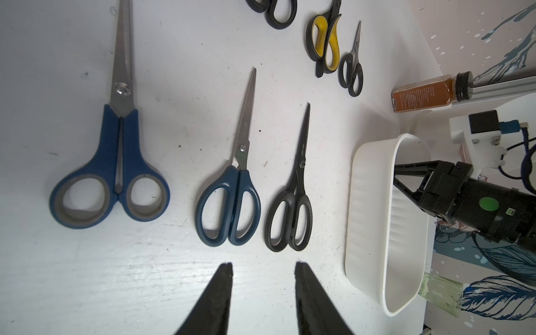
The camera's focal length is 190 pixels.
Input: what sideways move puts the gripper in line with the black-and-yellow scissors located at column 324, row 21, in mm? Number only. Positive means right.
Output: 78
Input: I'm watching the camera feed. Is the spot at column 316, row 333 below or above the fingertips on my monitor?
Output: Below
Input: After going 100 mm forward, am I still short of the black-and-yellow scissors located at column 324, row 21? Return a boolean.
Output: True
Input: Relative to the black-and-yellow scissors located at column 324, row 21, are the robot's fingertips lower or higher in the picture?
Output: Lower
